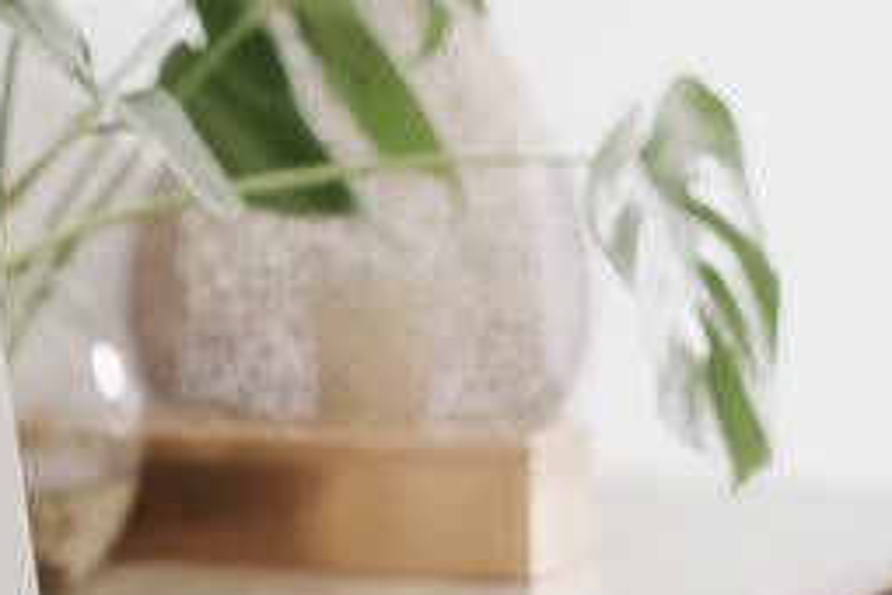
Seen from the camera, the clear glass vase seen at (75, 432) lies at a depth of 1.7m.
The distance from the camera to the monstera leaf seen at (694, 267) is 1.5m.
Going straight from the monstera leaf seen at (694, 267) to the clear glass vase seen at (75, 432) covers 0.3m.
